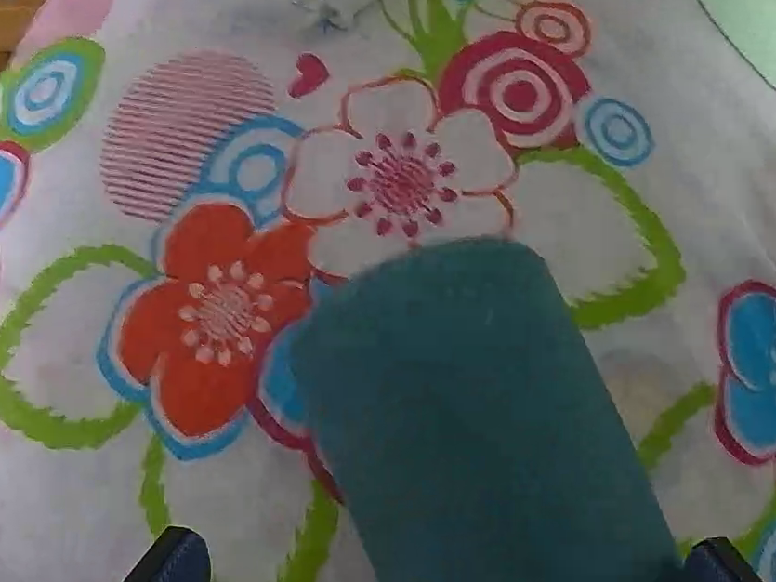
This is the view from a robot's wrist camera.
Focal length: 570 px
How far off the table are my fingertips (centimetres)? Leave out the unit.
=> 2.4
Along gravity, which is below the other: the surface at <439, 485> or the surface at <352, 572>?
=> surface at <352, 572>
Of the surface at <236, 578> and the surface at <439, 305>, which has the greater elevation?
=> surface at <439, 305>
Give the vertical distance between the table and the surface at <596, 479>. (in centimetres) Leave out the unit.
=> 4.9
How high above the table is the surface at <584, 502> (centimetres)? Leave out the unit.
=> 5.1
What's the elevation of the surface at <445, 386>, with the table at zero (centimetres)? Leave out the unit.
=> 4.8
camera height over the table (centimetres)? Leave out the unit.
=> 15.7
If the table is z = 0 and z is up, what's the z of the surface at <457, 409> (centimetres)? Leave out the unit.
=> 4.9
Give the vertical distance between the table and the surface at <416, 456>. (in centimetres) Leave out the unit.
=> 4.6
